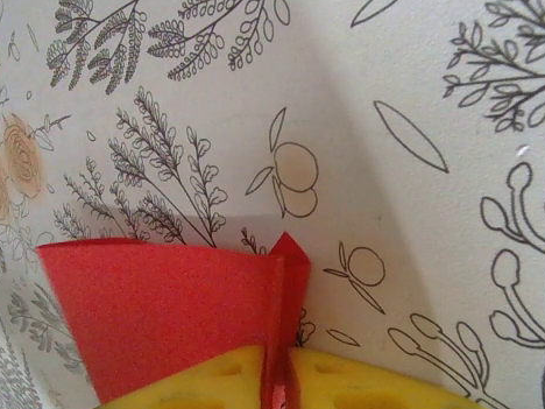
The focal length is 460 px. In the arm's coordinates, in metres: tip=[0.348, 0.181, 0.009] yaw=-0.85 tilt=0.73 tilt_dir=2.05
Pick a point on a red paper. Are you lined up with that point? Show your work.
Red paper: pixel (151, 310)
Going straight down, the gripper lands at: (281, 366)
Offset right in the picture ≈ -0.040 m
Offset up in the picture ≈ 0.000 m
Picture right, in the arm's axes = (cos(yaw), sin(yaw)) = (cos(-0.85), sin(-0.85)) = (0.660, -0.751)
Picture up, in the arm's axes = (-sin(yaw), cos(yaw)) = (0.751, 0.660)
Move = offset right · picture right + offset up · picture up = -0.040 · (0.660, -0.751) + 0.000 · (0.751, 0.660) = (-0.026, 0.030) m
Target = tip + move = (0.348, 0.181) + (-0.026, 0.030) = (0.322, 0.211) m
Length of the move = √((-0.026)² + 0.030²) = 0.040 m
Lined up (within 0.02 m)? 0.040 ≥ 0.02, so no
